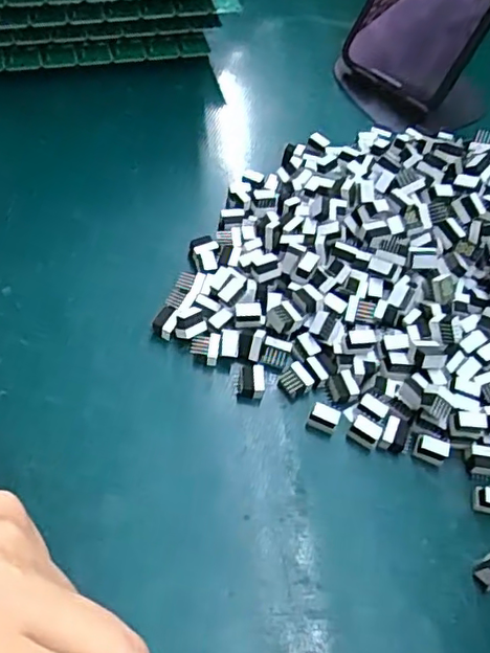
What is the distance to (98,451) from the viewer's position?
26.4 centimetres

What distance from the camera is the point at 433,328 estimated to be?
11.29 inches

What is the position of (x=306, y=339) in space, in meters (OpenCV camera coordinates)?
(0.028, 0.006, 0.293)

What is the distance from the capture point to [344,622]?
0.795ft

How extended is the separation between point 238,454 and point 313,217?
0.125 meters

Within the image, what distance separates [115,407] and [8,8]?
0.782ft

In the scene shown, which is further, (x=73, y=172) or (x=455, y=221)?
(x=73, y=172)

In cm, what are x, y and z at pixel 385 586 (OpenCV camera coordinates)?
(5.4, 10.0, 25.1)

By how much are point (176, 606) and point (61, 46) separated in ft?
1.031

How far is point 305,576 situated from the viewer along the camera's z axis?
0.248 meters

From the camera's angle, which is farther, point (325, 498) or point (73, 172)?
point (73, 172)

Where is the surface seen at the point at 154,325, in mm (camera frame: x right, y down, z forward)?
(-43, -1, 293)

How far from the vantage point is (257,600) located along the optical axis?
0.791 ft

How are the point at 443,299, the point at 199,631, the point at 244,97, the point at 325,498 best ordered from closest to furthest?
the point at 199,631
the point at 325,498
the point at 443,299
the point at 244,97

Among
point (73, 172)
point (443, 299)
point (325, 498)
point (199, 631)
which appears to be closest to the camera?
point (199, 631)

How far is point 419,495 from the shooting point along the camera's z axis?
272mm

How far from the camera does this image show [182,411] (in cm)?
27.7

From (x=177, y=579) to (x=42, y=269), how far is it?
15.9 centimetres

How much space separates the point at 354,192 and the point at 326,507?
0.512 feet

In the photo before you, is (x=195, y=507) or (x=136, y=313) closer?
(x=195, y=507)

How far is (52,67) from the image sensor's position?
372 mm

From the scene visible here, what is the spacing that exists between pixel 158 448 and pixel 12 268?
0.386ft

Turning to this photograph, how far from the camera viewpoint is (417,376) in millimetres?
282
